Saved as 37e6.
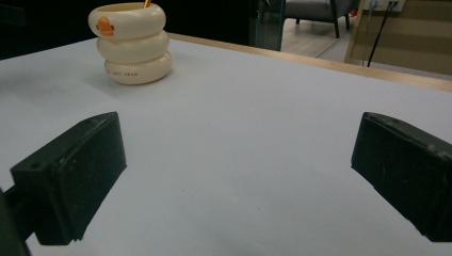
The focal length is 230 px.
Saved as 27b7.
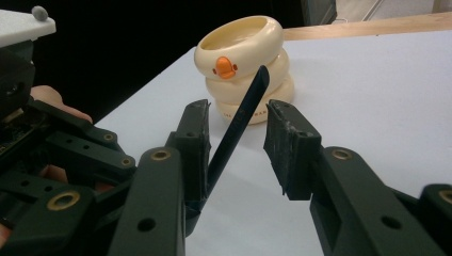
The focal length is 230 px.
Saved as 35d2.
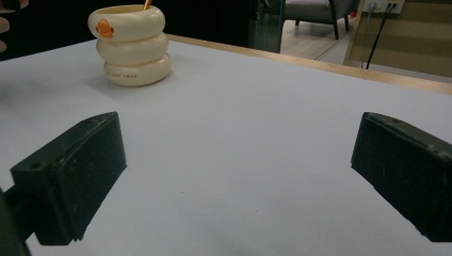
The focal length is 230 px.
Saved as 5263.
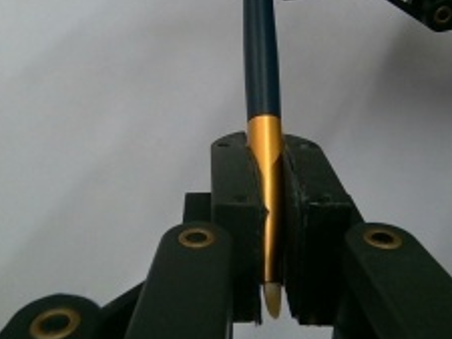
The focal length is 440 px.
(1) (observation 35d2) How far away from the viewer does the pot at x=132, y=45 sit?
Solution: 0.309 m.
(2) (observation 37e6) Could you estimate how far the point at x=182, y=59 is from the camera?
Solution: 0.430 m.
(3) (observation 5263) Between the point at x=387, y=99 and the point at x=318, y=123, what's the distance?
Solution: 0.043 m.
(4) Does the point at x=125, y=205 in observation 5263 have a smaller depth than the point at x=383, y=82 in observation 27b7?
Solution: Yes.
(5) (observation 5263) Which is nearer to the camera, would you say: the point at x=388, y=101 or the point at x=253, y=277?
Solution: The point at x=253, y=277.
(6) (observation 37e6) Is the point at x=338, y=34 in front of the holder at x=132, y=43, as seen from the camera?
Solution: No.
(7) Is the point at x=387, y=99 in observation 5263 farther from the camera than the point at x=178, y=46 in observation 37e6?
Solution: No.
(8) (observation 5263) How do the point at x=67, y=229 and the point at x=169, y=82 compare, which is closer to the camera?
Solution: The point at x=67, y=229.
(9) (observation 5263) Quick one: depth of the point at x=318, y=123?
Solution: 0.208 m.
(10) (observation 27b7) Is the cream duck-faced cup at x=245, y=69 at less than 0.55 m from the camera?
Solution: Yes.
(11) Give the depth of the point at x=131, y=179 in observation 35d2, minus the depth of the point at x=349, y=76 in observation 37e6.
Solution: -0.149 m.
